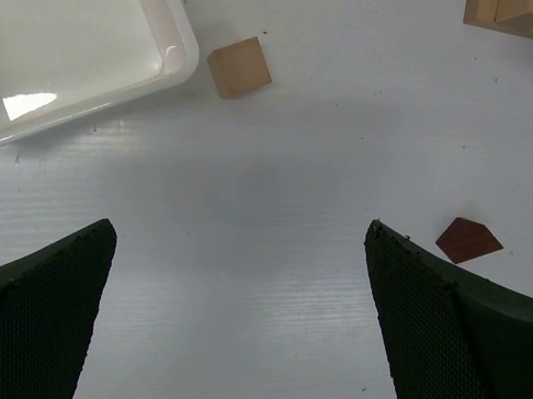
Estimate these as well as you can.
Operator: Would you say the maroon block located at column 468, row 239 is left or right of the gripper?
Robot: right
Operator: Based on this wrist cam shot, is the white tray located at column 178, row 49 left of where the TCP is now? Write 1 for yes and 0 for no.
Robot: 1
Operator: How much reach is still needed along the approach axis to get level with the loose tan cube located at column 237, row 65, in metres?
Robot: 0.143 m
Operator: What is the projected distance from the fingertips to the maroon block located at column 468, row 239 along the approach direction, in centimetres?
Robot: 9.8 cm
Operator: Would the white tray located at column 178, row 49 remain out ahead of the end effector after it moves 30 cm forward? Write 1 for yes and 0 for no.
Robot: 0
